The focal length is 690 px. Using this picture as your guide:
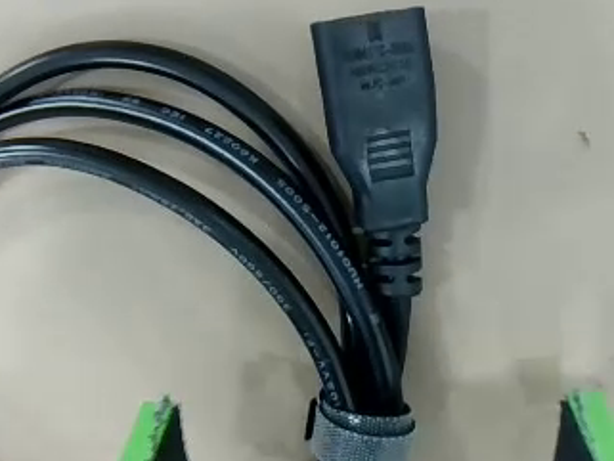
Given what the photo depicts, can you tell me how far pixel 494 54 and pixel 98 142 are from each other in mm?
96

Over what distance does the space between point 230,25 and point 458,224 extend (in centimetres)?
7.0

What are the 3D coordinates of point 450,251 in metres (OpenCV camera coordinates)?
(0.032, 0.005, 0.153)

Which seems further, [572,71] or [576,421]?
[572,71]

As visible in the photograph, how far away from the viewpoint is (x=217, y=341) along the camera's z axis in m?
0.165

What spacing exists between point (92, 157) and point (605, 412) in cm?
12.0

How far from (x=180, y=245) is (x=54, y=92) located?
4.9 centimetres

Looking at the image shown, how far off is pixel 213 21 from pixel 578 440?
0.396 feet

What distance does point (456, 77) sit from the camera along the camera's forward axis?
0.489 feet

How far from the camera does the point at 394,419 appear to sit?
0.461 feet

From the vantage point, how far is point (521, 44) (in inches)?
5.73

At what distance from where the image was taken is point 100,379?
0.566 ft

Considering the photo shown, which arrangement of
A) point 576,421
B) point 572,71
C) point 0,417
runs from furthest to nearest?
point 0,417
point 572,71
point 576,421

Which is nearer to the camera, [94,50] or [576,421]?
[576,421]

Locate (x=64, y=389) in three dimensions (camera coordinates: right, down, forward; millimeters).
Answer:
(-65, 42, 175)

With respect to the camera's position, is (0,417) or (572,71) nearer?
(572,71)

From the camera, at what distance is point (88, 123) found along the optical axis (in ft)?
0.541

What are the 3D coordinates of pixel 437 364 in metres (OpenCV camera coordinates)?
(0.030, 0.031, 0.157)

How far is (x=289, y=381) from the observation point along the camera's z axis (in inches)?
6.44

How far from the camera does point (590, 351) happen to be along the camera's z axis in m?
0.150

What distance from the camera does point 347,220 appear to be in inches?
5.99

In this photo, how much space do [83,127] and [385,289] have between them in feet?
0.276

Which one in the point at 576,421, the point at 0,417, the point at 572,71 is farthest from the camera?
the point at 0,417
